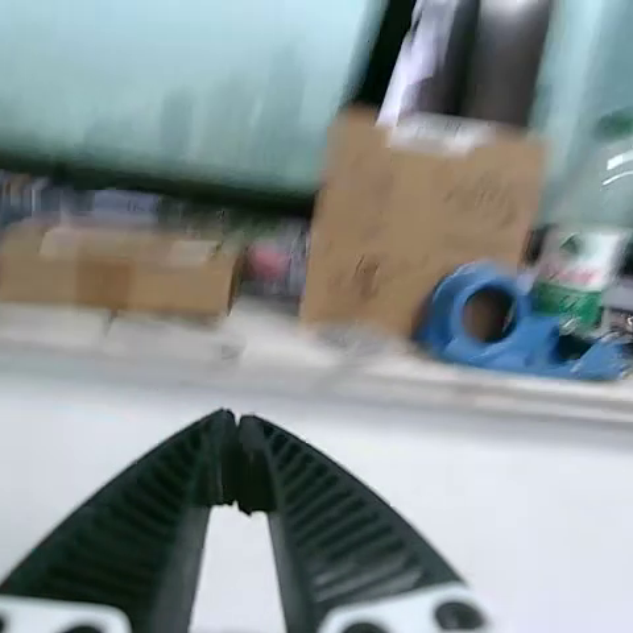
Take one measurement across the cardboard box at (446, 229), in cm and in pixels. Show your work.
Actual size ≈ 19.5 cm
Edge pixels: (316, 210), (526, 241)
Apparent size = √((526 − 316)² + (241 − 210)²) = 212 px
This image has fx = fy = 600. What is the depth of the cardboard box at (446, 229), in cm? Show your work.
Depth = focal length × actual size ÷ apparent size = 600 × 19.5 ÷ 212 = 55.2 cm
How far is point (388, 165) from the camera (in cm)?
52.5
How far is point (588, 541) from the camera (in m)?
0.59
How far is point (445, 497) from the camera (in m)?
0.56
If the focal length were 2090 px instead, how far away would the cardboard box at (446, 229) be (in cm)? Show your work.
Depth = focal length × actual size ÷ apparent size = 2090 × 19.5 ÷ 212 = 192.2 cm
